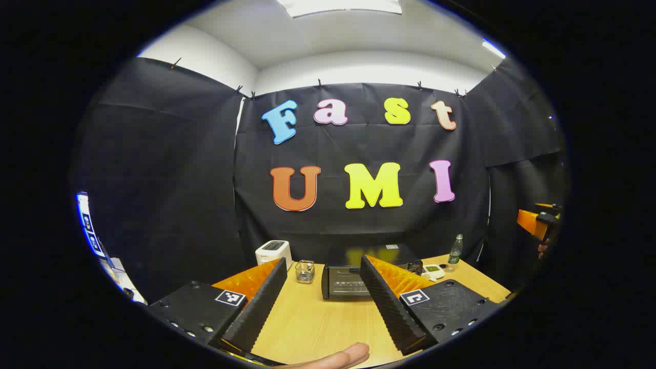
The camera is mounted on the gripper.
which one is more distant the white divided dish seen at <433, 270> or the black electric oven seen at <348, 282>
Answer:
white divided dish
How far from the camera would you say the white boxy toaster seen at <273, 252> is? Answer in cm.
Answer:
60.5
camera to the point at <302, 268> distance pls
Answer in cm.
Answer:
61.8
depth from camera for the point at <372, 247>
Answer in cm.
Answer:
58.7
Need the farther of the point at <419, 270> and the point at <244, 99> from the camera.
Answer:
point at <244, 99>
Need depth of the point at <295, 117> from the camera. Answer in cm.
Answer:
95.3
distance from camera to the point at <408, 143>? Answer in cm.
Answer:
88.3
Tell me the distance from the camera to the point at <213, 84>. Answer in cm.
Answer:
66.3
